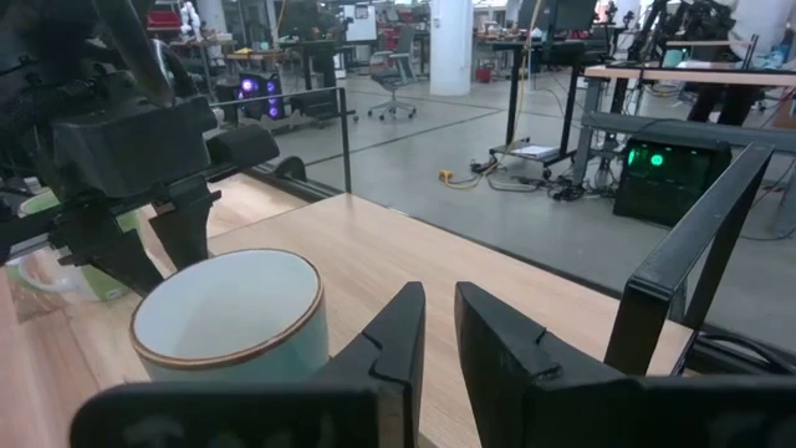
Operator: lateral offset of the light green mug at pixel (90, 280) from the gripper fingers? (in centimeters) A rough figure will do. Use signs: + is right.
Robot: -30
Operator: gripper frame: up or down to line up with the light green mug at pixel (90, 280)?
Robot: down
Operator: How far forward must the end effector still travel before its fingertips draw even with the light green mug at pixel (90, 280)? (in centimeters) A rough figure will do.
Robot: 24
